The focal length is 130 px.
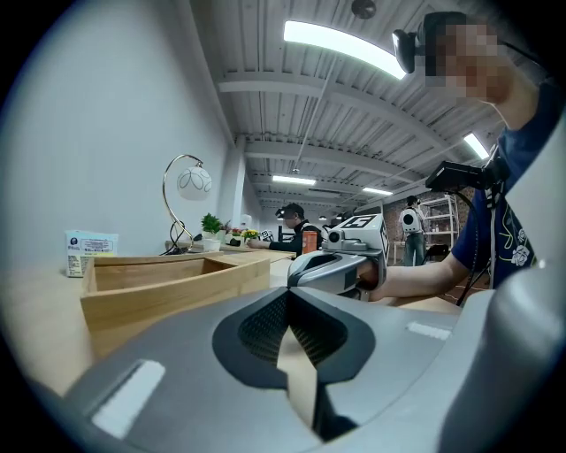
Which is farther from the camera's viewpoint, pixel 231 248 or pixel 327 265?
pixel 231 248

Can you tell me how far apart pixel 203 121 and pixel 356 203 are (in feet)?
17.856

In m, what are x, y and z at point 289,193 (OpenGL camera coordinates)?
(0.206, 1.219, -4.988)

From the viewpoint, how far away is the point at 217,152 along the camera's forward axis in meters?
2.049

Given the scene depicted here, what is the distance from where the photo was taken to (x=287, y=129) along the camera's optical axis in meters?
2.526

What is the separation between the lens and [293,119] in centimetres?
223.4

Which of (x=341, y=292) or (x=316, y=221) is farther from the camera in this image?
(x=316, y=221)

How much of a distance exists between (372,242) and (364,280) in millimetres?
53

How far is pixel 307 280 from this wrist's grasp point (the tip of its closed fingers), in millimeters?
15

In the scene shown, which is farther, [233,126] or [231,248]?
[233,126]

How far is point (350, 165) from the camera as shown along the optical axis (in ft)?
9.785

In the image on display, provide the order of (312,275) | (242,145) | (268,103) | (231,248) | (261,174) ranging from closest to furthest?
(312,275) → (231,248) → (268,103) → (242,145) → (261,174)

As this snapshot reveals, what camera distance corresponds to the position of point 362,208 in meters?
4.950

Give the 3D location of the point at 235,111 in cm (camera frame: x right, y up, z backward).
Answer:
(-92.1, 217.5, -199.7)

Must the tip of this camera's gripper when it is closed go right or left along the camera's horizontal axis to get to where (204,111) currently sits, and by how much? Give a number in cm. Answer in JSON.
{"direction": "left", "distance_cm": 108.9}

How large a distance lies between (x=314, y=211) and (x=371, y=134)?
3.200 m

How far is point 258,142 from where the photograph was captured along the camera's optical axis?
9.526 ft

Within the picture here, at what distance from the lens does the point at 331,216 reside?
4.974 metres

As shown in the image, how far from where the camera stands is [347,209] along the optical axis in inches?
197.61

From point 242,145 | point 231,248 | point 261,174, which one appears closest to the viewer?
point 231,248

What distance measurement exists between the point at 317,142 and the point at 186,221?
3.146m

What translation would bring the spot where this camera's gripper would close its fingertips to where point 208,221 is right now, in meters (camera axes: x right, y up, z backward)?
(-0.810, 0.092, -1.191)

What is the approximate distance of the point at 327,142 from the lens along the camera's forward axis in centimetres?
283.0

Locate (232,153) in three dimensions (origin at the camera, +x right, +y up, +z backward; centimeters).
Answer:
(-111.6, 154.2, -255.9)

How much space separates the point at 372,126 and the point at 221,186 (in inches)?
128.98

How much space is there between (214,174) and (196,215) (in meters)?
0.828

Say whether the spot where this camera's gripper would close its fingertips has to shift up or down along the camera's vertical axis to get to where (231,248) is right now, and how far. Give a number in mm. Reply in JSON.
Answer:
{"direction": "down", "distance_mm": 137}
